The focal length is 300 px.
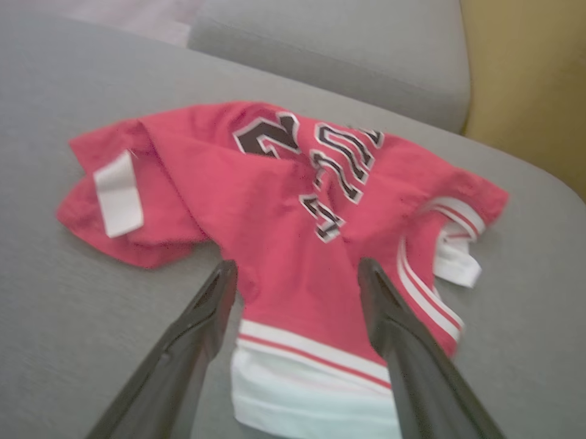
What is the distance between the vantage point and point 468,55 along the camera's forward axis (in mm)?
705

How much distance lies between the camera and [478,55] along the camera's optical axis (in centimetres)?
65.7

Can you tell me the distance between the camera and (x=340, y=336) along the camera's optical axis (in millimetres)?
208

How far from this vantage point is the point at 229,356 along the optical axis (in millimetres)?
208

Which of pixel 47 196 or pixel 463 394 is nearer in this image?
pixel 463 394

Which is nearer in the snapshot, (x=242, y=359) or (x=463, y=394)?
(x=463, y=394)

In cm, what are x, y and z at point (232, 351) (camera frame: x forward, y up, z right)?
(20.9, -9.5, -4.4)

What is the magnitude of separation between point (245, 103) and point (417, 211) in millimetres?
184

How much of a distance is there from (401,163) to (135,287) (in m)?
0.241

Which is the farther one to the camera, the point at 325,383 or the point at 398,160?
the point at 398,160

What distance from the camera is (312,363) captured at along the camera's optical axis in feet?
0.652

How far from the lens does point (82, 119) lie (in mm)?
308

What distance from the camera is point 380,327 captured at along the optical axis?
8.1cm

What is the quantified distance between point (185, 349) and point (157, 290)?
172 mm

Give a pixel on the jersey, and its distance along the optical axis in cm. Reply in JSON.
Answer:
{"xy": [292, 244], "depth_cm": 23.2}

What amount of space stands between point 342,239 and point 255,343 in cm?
9.9

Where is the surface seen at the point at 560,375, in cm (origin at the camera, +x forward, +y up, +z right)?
(23.9, -13.3, 22.8)

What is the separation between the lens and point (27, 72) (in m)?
0.343
